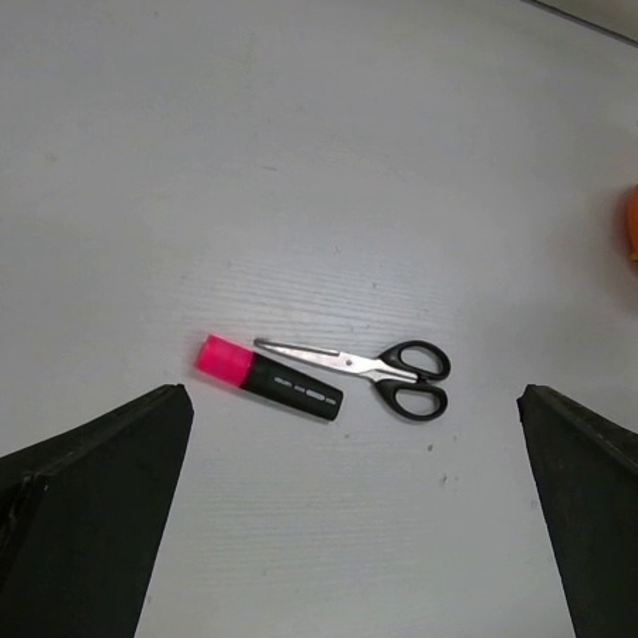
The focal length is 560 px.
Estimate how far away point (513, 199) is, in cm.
53.6
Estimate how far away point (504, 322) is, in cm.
49.4
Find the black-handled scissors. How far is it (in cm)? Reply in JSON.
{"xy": [393, 376], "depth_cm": 43.1}
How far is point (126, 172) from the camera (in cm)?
38.6
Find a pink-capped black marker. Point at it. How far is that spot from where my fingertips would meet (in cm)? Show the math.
Where the fingertips would meet: pixel (355, 396), depth ≈ 14.9 cm
Pink-capped black marker: pixel (233, 363), depth ≈ 37.0 cm
Ahead = object depth − fingertip depth = 37.0 − 14.9 = 22.1 cm
Right of the fingertips ≈ -9.0 cm
Down from the fingertips ≈ 0.2 cm
Total distance = √(ahead² + right² + down²) = √(22.1² + (-9.0)² + 0.2²) = 23.9 cm
